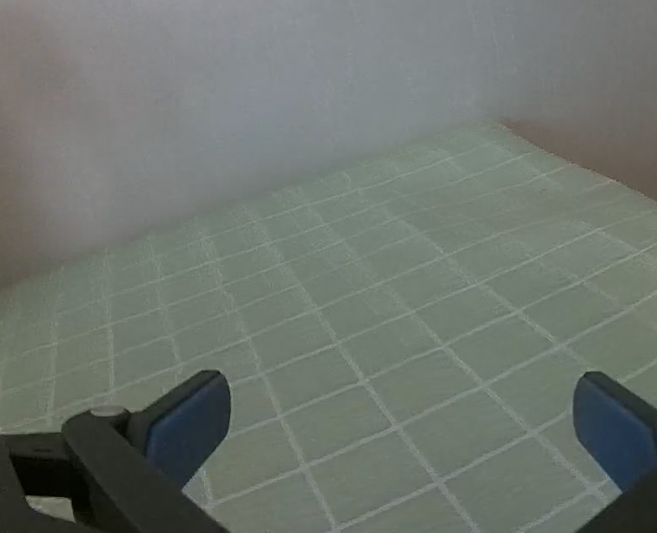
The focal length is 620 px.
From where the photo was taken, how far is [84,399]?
298 millimetres

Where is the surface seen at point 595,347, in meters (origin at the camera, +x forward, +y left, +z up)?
(0.233, -0.106, -0.033)

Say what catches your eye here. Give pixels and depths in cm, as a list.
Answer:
- table [502, 267]: 30.9 cm

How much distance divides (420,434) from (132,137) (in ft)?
1.164

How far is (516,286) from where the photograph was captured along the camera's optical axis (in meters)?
0.291

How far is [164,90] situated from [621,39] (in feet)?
1.457

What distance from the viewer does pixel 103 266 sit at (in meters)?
0.445

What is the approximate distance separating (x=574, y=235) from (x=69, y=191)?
1.242ft

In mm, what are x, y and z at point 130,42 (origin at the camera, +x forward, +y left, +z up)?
(447, 157, 170)

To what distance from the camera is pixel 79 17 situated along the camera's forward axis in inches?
16.88

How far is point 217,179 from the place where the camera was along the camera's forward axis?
0.506m

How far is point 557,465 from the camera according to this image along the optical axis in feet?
0.616

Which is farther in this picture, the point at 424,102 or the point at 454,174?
the point at 424,102

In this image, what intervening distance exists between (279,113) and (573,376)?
350mm

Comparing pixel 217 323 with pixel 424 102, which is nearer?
pixel 217 323

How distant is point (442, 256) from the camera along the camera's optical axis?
1.099 ft

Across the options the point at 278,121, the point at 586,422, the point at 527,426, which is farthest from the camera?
the point at 278,121

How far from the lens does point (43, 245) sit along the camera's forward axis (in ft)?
1.582
